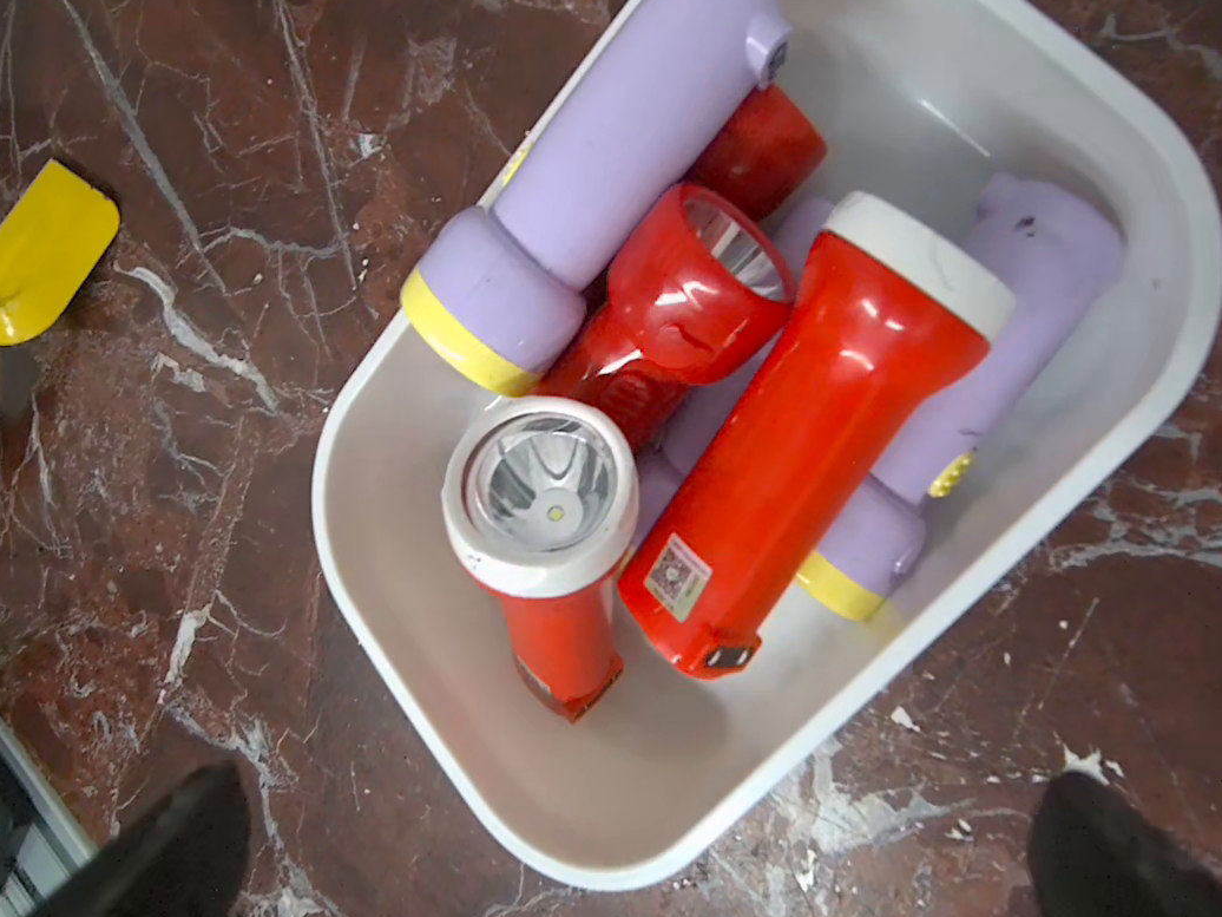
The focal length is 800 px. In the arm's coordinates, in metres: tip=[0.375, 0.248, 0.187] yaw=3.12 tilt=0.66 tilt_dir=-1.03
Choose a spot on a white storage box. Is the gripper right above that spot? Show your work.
White storage box: at (945, 85)
Going straight down, the gripper lands at: (821, 588)
Gap right in the image ≈ 0.034 m
Gap up in the image ≈ 0.136 m
Image right, in the arm's axes = (cos(yaw), sin(yaw)) = (cos(3.12), sin(3.12)) = (-1.000, 0.022)
Image up, in the arm's axes = (-sin(yaw), cos(yaw)) = (-0.022, -1.000)
Move = gap right · image right + gap up · image up = 0.034 · (-1.000, 0.022) + 0.136 · (-0.022, -1.000) = (-0.037, -0.135) m
New position = tip + move = (0.375, 0.248) + (-0.037, -0.135) = (0.338, 0.113) m
Distance to move = √((-0.037)² + (-0.135)²) = 0.140 m
Lined up (within 0.02 m)? 0.140 ≥ 0.02, so no
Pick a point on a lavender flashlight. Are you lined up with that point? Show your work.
Lavender flashlight: at (488, 296)
Going straight down, the gripper lands at: (821, 588)
Gap right in the image ≈ -0.077 m
Gap up in the image ≈ 0.072 m
Image right, in the arm's axes = (cos(yaw), sin(yaw)) = (cos(3.12), sin(3.12)) = (-1.000, 0.022)
Image up, in the arm's axes = (-sin(yaw), cos(yaw)) = (-0.022, -1.000)
Move = gap right · image right + gap up · image up = -0.077 · (-1.000, 0.022) + 0.072 · (-0.022, -1.000) = (0.075, -0.074) m
New position = tip + move = (0.375, 0.248) + (0.075, -0.074) = (0.450, 0.174) m
Distance to move = √(0.075² + (-0.074)²) = 0.105 m
Lined up (within 0.02 m)? 0.105 ≥ 0.02, so no
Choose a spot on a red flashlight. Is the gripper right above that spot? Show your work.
Red flashlight: at (898, 321)
Going straight down, the gripper lands at: (821, 588)
Gap right in the image ≈ 0.024 m
Gap up in the image ≈ 0.064 m
Image right, in the arm's axes = (cos(yaw), sin(yaw)) = (cos(3.12), sin(3.12)) = (-1.000, 0.022)
Image up, in the arm's axes = (-sin(yaw), cos(yaw)) = (-0.022, -1.000)
Move = gap right · image right + gap up · image up = 0.024 · (-1.000, 0.022) + 0.064 · (-0.022, -1.000) = (-0.025, -0.063) m
New position = tip + move = (0.375, 0.248) + (-0.025, -0.063) = (0.350, 0.185) m
Distance to move = √((-0.025)² + (-0.063)²) = 0.068 m
Lined up (within 0.02 m)? 0.068 ≥ 0.02, so no
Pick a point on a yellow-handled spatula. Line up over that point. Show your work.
Yellow-handled spatula: at (48, 242)
Going straight down, the gripper lands at: (821, 588)
Gap right in the image ≈ -0.378 m
Gap up in the image ≈ 0.121 m
Image right, in the arm's axes = (cos(yaw), sin(yaw)) = (cos(3.12), sin(3.12)) = (-1.000, 0.022)
Image up, in the arm's axes = (-sin(yaw), cos(yaw)) = (-0.022, -1.000)
Move = gap right · image right + gap up · image up = -0.378 · (-1.000, 0.022) + 0.121 · (-0.022, -1.000) = (0.375, -0.129) m
New position = tip + move = (0.375, 0.248) + (0.375, -0.129) = (0.750, 0.119) m
Distance to move = √(0.375² + (-0.129)²) = 0.397 m
Lined up before the move (within 0.02 m)? 0.397 ≥ 0.02, so no
